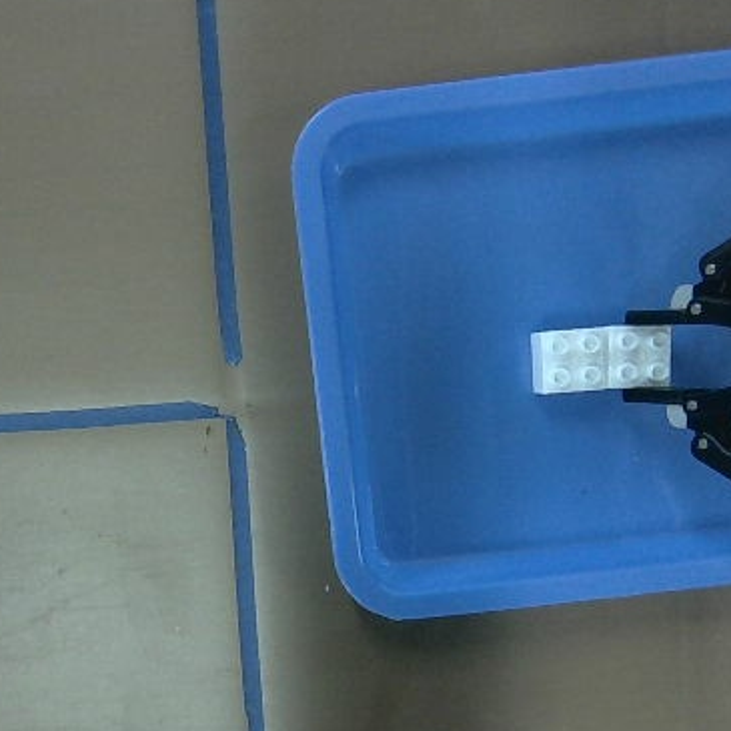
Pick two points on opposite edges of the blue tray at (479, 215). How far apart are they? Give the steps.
True size ≈ 26.3 cm
Edges: (591, 67), (648, 591)
Size in pixels = √((648 − 591)² + (591 − 67)²) = 527 px
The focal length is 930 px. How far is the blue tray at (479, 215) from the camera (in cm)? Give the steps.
Depth = focal length × true size / size in pixels = 930 × 26.3 / 527 = 46.4 cm
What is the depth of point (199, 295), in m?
0.498
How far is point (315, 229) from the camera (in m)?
0.463
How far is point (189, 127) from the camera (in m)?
0.491
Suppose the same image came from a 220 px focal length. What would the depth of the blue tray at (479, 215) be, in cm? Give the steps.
Depth = focal length × true size / size in pixels = 220 × 26.3 / 527 = 11.0 cm
